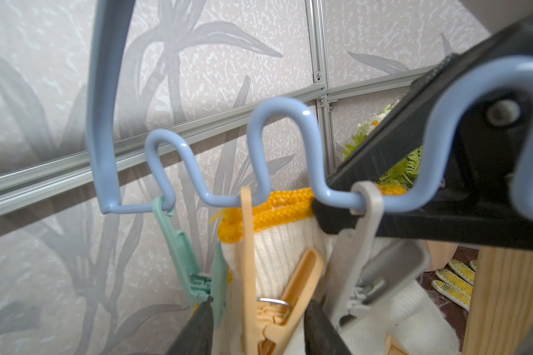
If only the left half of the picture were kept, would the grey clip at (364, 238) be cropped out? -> Yes
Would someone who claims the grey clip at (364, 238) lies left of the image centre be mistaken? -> Yes
